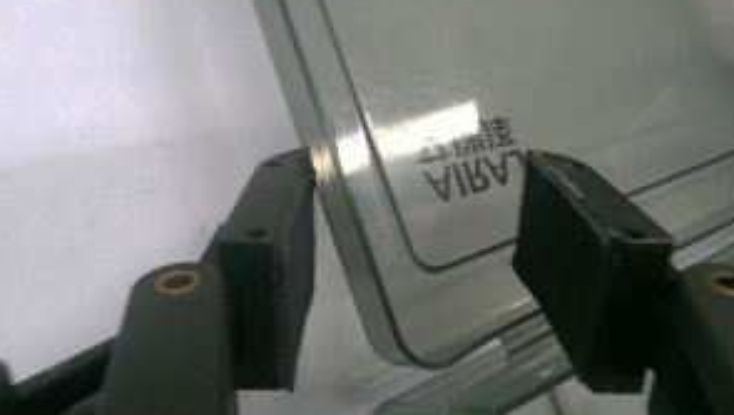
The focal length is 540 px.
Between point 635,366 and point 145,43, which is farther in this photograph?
point 145,43

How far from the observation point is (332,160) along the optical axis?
0.377ft

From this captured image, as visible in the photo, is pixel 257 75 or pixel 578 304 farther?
pixel 257 75

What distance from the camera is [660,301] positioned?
7.1cm

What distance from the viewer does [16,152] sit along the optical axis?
0.101m

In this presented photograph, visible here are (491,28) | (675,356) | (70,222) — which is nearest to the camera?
(675,356)

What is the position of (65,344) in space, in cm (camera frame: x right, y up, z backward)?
(-5.3, -2.4, -9.6)

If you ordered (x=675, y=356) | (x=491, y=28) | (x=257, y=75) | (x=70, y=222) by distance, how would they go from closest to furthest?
(x=675, y=356)
(x=70, y=222)
(x=257, y=75)
(x=491, y=28)

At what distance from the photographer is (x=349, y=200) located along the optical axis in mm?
113

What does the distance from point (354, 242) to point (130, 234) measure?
0.044 m

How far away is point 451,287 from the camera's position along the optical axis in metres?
0.119

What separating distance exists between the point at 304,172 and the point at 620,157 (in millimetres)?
111

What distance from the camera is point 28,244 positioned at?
0.321ft

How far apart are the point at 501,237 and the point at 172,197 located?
0.250ft

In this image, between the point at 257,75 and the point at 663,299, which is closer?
the point at 663,299

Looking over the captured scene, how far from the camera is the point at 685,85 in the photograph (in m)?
0.189

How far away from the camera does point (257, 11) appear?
12.8 centimetres

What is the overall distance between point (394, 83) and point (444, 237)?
40mm

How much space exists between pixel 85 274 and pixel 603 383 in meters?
0.090

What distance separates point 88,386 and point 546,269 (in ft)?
0.225

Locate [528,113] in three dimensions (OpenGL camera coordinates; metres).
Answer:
(0.046, 0.027, -0.154)

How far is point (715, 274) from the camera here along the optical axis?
70 mm

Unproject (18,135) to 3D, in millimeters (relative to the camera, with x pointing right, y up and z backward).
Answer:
(-67, 14, -102)
